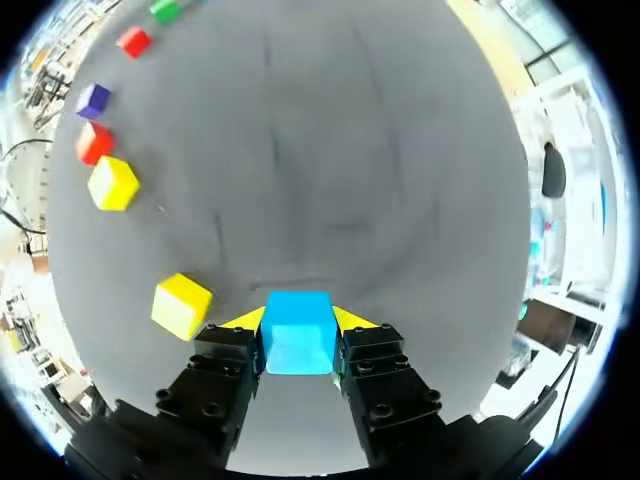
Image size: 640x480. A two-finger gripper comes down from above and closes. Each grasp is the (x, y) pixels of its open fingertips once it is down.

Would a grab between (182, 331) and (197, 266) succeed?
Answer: Yes

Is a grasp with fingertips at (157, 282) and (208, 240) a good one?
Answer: No

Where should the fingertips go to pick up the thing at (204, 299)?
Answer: [[149, 298], [234, 301]]

